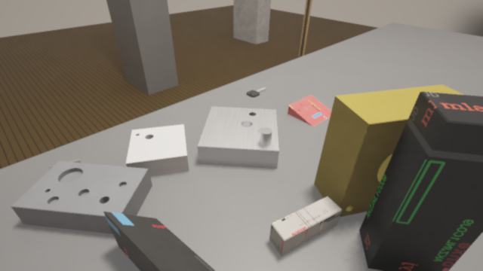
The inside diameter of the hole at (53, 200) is 0.009 m.
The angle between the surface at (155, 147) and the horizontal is 0 deg.
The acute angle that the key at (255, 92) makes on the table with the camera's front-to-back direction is 45 deg.
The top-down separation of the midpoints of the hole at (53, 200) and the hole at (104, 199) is 0.047 m.
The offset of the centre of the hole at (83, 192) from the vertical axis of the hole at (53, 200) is 0.025 m.
